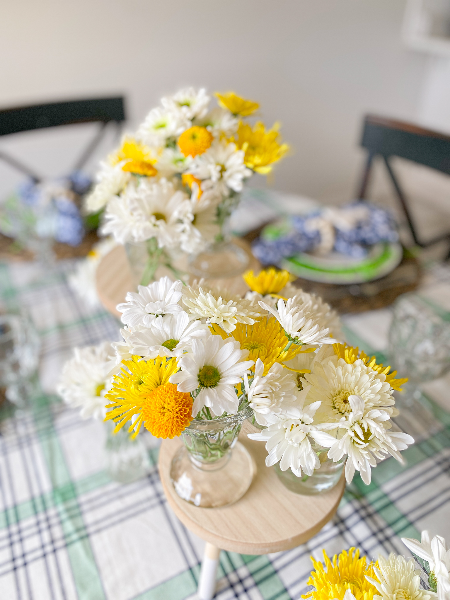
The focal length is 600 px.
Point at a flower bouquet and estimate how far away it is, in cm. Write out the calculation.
Location: (246, 379)
Edges: (112, 345), (412, 439)
Size in the image = √((412 − 112)² + (439 − 345)²) = 314 px
Real size ≈ 23.9 cm
Distance = focal length × real size ÷ size in the image = 600 × 23.9 ÷ 314 = 45.7 cm
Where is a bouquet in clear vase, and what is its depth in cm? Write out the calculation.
Location: (185, 183)
Edges: (132, 266), (240, 98)
Size in the image = √((240 − 132)² + (266 − 98)²) = 200 px
Real size ≈ 22.0 cm
Distance = focal length × real size ÷ size in the image = 600 × 22.0 ÷ 200 = 66.0 cm
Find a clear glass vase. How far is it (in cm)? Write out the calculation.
Location: (212, 462)
Edges: (199, 505), (247, 405)
Size in the image = √((247 − 199)² + (505 − 405)²) = 111 px
Real size ≈ 10.1 cm
Distance = focal length × real size ÷ size in the image = 600 × 10.1 ÷ 111 = 54.6 cm
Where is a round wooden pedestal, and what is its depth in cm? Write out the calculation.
Location: (254, 509)
Edges: (164, 489), (327, 520)
Size in the image = √((327 − 164)² + (520 − 489)²) = 166 px
Real size ≈ 15.0 cm
Distance = focal length × real size ÷ size in the image = 600 × 15.0 ÷ 166 = 54.2 cm
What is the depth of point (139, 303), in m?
0.47
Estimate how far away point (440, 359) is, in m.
0.79
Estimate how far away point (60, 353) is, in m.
0.92
